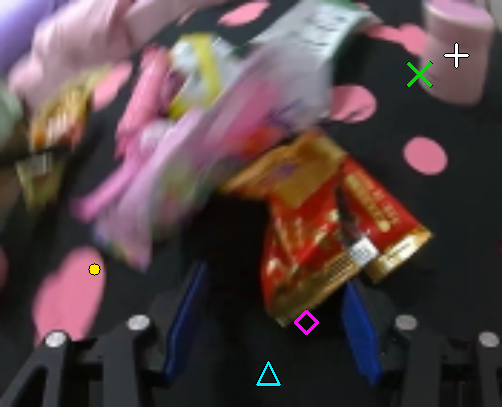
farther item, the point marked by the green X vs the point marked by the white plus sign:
the point marked by the green X
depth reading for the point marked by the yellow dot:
17.0 centimetres
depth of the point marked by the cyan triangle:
11.0 centimetres
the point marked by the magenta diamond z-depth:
11.9 centimetres
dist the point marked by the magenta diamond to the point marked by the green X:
20.1 centimetres
